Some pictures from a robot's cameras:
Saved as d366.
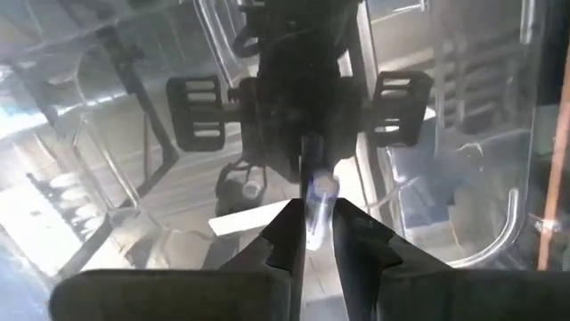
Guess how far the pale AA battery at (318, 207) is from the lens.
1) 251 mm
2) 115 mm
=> 2) 115 mm
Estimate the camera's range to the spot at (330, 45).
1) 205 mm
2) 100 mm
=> 2) 100 mm
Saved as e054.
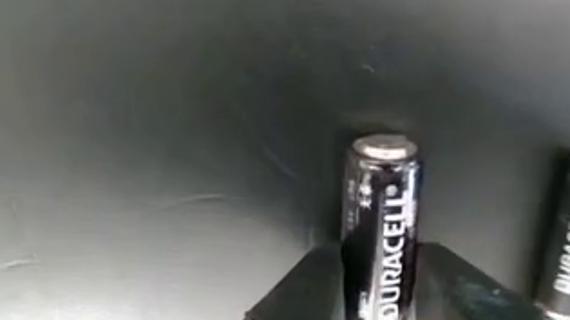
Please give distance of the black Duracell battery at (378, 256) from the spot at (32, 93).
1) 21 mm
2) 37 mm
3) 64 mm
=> 3) 64 mm
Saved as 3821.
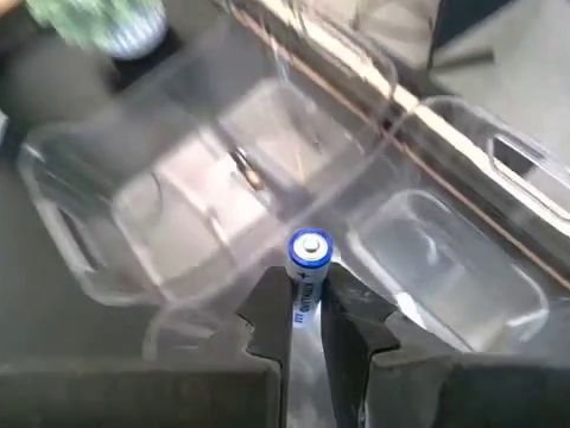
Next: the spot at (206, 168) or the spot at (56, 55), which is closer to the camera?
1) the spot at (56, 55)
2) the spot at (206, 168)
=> 2) the spot at (206, 168)
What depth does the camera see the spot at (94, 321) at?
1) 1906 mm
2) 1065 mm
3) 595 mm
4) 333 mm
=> 4) 333 mm
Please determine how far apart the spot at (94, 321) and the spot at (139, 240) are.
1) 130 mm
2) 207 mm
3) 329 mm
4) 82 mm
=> 4) 82 mm
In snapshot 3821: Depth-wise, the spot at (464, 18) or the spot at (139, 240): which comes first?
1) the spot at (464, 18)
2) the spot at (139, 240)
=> 2) the spot at (139, 240)
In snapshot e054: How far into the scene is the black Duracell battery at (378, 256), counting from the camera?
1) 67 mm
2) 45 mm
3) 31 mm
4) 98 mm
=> 4) 98 mm
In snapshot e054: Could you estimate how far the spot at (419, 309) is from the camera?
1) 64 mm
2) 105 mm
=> 2) 105 mm
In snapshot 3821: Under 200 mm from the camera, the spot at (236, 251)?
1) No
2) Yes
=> 1) No
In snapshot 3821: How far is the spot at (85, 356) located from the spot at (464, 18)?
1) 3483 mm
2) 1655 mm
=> 2) 1655 mm
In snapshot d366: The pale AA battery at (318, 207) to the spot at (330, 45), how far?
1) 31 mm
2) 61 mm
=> 2) 61 mm
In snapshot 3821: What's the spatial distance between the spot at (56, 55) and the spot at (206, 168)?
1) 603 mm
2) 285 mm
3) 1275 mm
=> 2) 285 mm
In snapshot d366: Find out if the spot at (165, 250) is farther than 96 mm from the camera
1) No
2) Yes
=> 2) Yes
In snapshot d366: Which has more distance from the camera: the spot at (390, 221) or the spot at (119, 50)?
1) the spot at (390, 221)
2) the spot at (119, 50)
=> 1) the spot at (390, 221)
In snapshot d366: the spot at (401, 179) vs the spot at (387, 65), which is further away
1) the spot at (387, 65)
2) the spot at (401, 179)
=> 2) the spot at (401, 179)
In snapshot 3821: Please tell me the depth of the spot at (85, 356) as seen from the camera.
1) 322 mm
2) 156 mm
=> 1) 322 mm
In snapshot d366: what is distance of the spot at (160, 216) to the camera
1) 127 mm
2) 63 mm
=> 1) 127 mm
